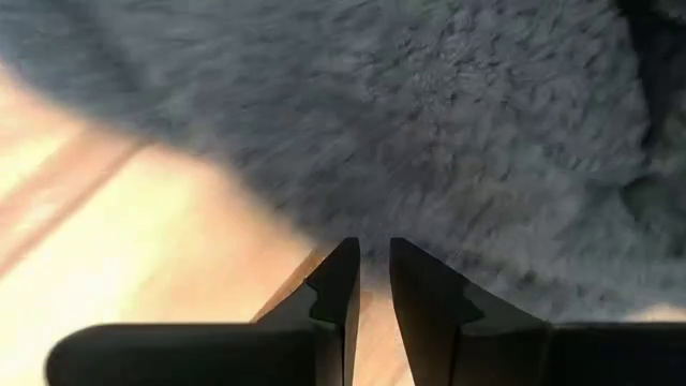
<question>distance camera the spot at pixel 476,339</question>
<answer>2.1 inches</answer>
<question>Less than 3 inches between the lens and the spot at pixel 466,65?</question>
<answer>nope</answer>
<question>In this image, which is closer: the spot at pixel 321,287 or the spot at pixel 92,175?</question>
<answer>the spot at pixel 321,287</answer>
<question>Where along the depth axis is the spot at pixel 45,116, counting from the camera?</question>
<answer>4.5 inches</answer>
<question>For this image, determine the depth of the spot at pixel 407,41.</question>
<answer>5.4 inches</answer>
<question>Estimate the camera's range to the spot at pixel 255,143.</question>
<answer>5.0 inches</answer>
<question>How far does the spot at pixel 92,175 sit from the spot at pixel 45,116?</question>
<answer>1.0 inches</answer>
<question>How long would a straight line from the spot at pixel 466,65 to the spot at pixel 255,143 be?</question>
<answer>3.5 inches</answer>
